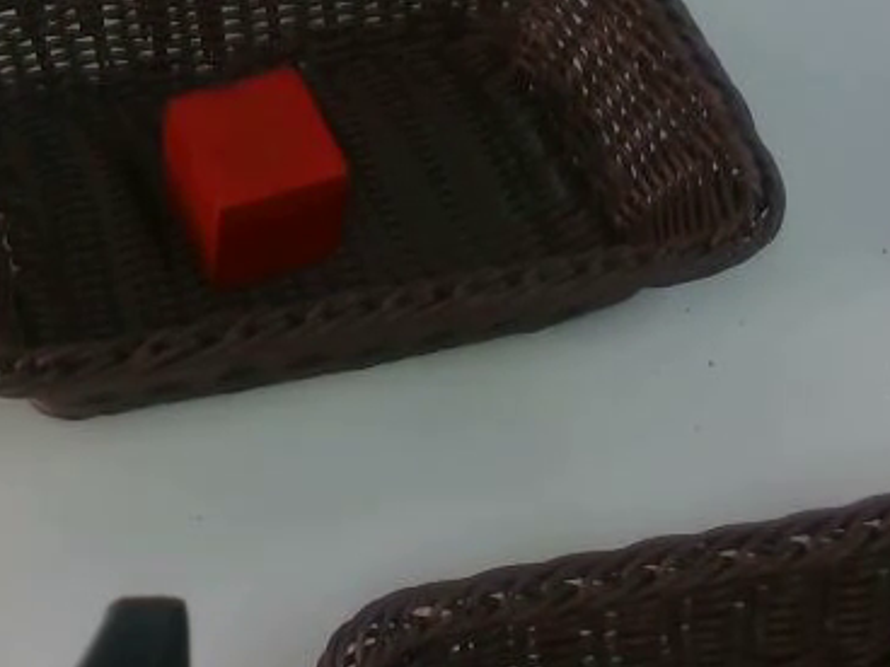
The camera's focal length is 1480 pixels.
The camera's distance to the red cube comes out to 49.3 centimeters.
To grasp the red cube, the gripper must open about 6.2 centimeters.
